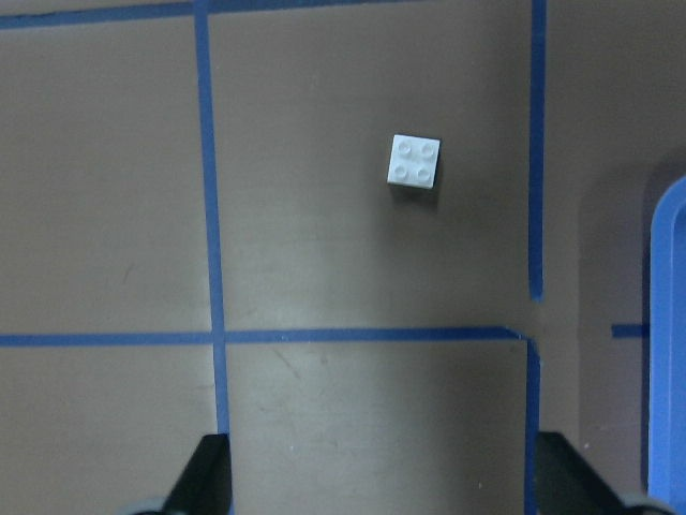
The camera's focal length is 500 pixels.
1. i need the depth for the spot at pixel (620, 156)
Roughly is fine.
35 cm
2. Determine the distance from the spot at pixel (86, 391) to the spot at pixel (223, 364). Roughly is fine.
12 cm
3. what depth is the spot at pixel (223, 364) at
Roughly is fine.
39 cm
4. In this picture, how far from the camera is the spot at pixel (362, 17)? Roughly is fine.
35 cm
